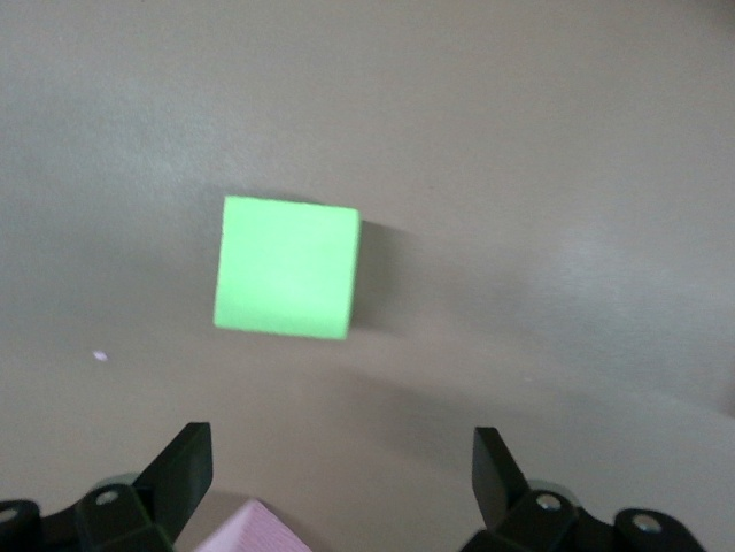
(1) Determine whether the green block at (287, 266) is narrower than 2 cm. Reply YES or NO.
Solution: NO
